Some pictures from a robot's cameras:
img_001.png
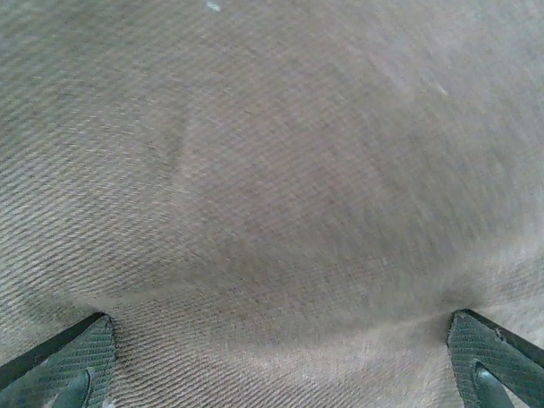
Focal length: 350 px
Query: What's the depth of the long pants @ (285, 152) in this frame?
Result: about 86 mm
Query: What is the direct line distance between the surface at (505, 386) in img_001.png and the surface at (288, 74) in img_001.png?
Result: about 82 mm
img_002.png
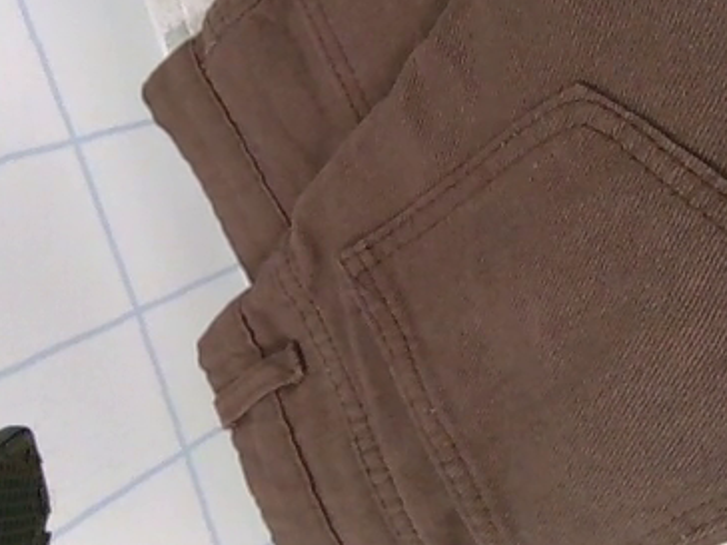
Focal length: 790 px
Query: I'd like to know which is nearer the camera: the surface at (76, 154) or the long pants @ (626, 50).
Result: the long pants @ (626, 50)
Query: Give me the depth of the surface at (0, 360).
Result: about 335 mm
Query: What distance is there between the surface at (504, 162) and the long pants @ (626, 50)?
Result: about 45 mm
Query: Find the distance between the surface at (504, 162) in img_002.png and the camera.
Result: about 209 mm
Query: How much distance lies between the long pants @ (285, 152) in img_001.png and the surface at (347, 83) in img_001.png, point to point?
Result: about 21 mm
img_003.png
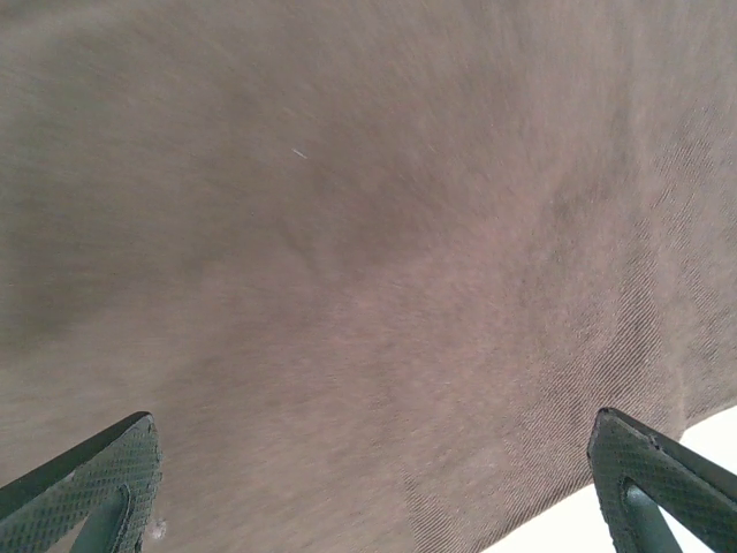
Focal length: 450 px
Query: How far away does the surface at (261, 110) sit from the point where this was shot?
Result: about 148 mm
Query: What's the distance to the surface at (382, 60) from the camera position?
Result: about 149 mm
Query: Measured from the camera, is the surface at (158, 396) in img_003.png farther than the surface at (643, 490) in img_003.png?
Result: yep
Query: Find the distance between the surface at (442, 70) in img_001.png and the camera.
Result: about 80 mm
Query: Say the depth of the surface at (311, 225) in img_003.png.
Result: about 155 mm
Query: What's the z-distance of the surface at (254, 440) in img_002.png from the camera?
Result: about 304 mm
